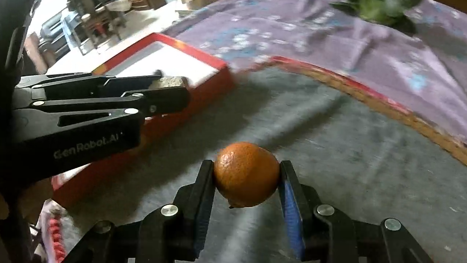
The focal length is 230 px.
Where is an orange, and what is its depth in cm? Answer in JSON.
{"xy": [245, 169], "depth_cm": 10.2}
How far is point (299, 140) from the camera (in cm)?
20.1
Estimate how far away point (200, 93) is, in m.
0.25
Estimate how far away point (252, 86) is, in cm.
26.5
